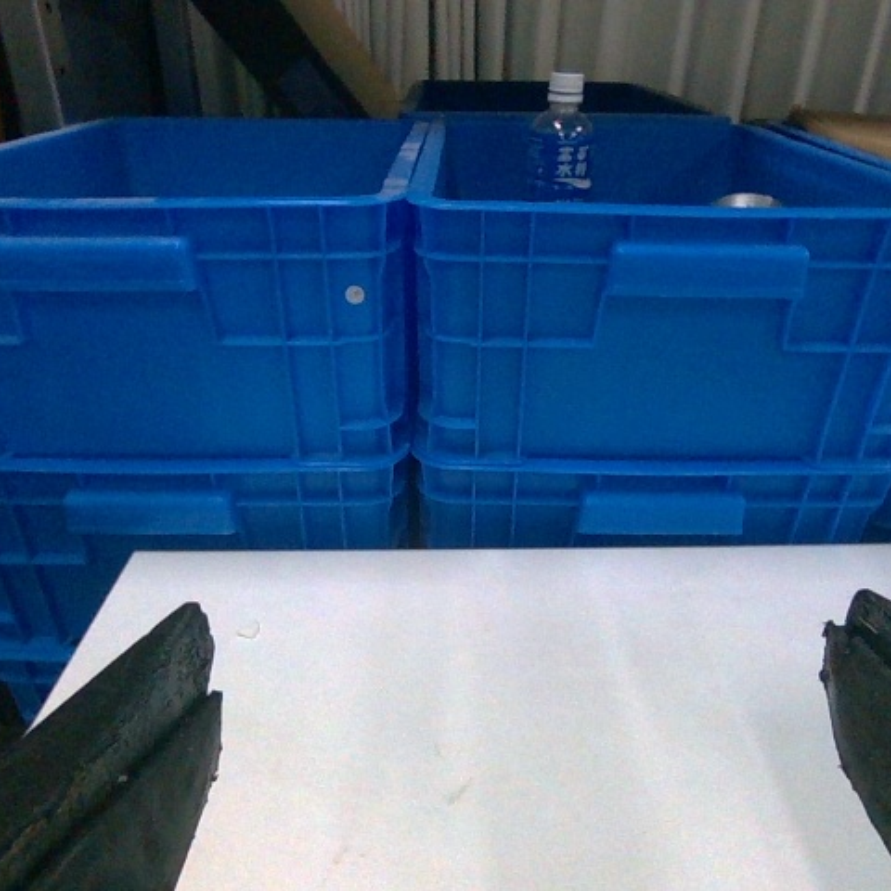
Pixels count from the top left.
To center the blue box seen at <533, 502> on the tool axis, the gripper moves 39 millimeters right and 195 millimeters down.
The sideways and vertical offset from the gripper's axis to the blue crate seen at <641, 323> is 94 millimeters right and 76 millimeters down.
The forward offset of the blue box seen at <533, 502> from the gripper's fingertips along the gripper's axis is 325 millimeters.
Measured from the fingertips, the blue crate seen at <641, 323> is 347 millimeters away.
